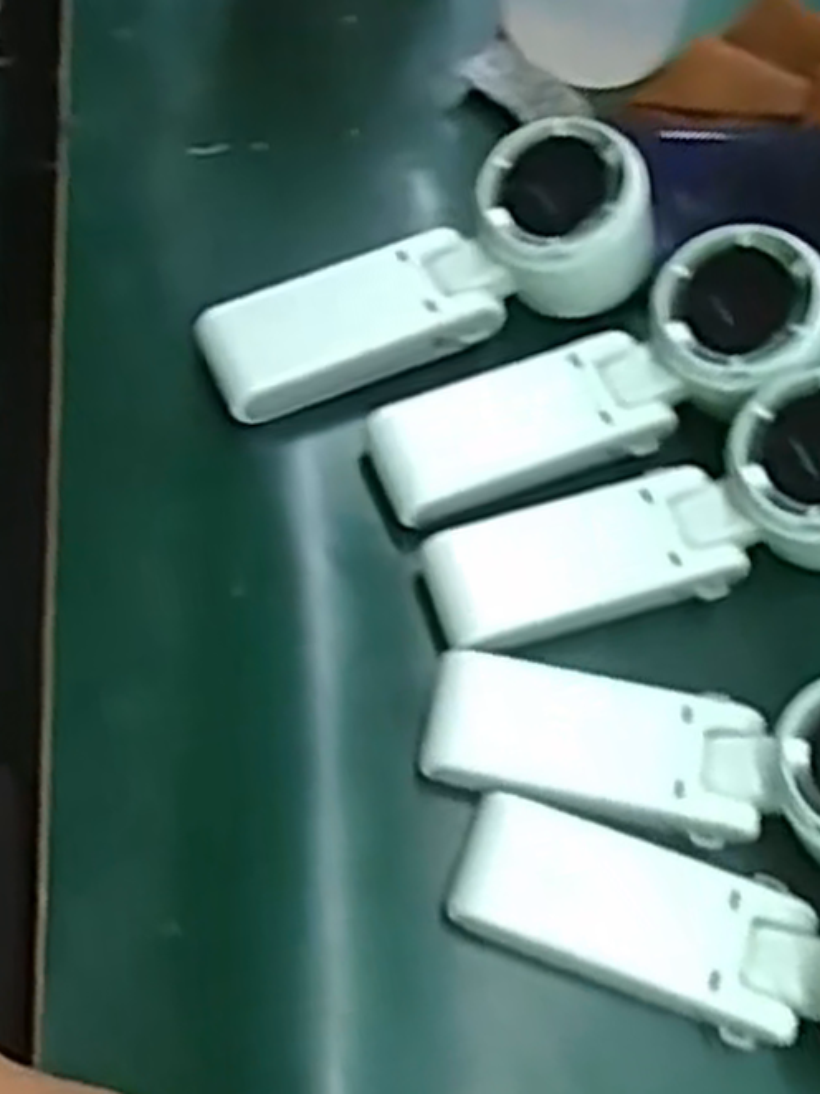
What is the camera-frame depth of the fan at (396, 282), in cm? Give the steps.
Opposite edges: (196, 338), (650, 189)
Actual span across the line of sight ≈ 16.9 cm
Span in pixels = √((650 − 196)² + (338 − 189)²) = 478 px
Focal length ≈ 1280 px
Depth = focal length × actual span / span in pixels = 1280 × 16.9 / 478 = 45.3 cm
